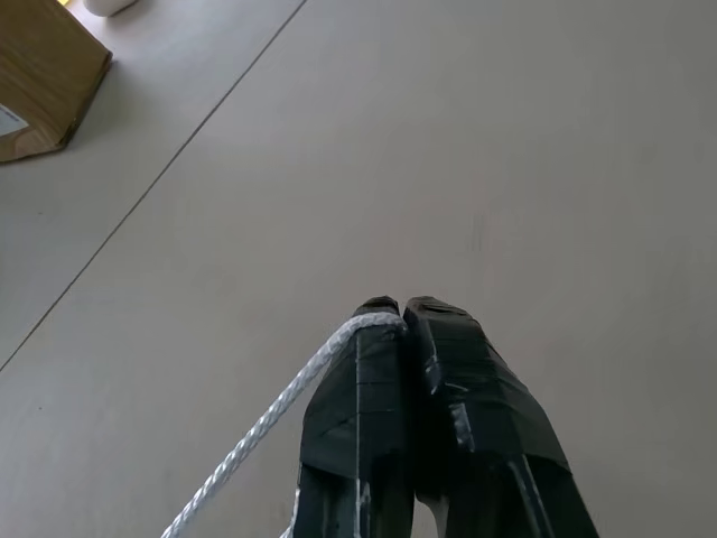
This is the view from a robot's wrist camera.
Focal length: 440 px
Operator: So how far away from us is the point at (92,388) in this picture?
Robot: roughly 7.8 in
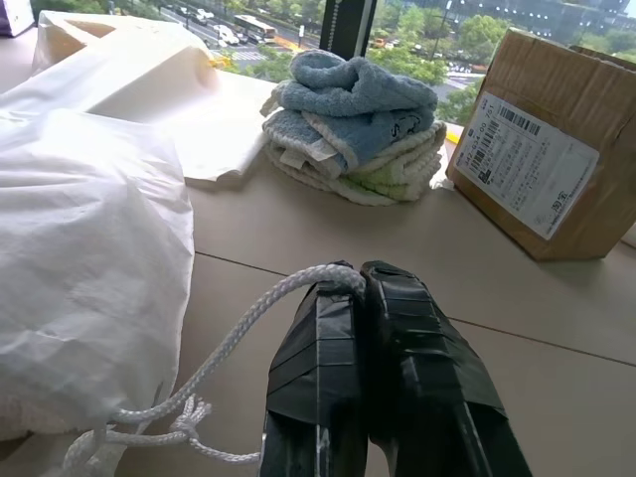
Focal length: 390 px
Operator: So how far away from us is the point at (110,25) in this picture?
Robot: roughly 17.4 in
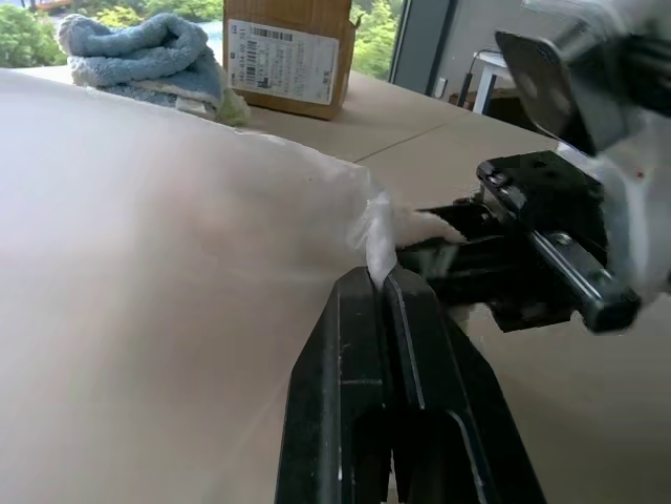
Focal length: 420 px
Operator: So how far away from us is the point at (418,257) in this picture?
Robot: roughly 4.9 in
